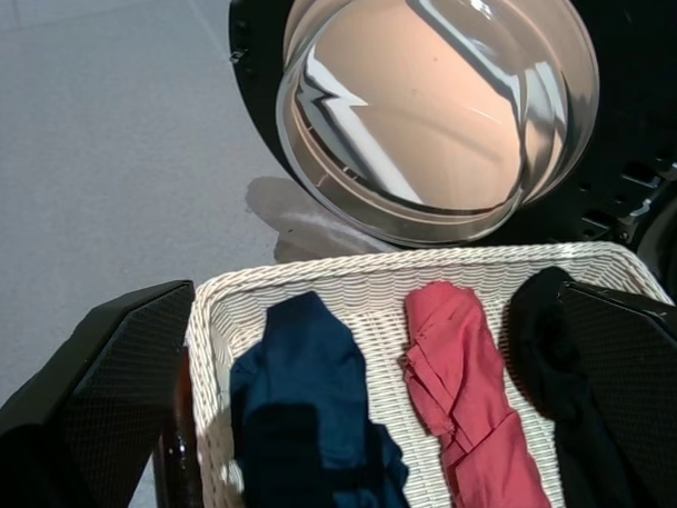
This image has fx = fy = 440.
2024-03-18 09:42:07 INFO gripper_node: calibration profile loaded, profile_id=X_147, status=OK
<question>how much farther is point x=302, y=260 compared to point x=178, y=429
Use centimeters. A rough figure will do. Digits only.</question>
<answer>47</answer>
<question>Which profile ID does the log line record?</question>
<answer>The log line records the profile ID X_147.</answer>
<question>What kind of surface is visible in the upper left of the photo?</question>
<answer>A plain grey floor is visible there.</answer>
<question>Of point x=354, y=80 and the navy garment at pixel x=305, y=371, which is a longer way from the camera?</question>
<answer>point x=354, y=80</answer>
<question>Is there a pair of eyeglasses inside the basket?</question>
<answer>No, there is no pair of eyeglasses inside the basket.</answer>
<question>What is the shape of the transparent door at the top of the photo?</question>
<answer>Round and bowl-like</answer>
